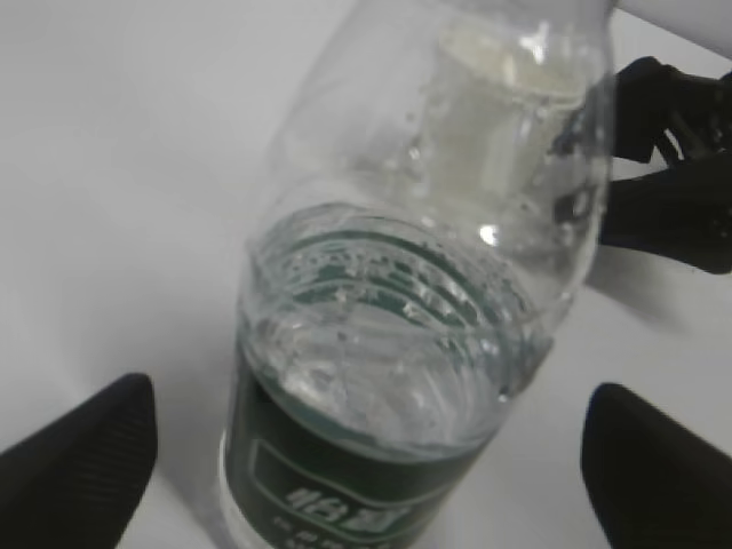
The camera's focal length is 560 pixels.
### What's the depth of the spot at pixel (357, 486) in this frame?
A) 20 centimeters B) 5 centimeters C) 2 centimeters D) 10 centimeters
D)

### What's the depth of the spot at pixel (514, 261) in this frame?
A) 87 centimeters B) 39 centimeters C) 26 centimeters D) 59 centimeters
C)

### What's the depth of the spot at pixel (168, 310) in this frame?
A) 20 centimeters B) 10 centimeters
A)

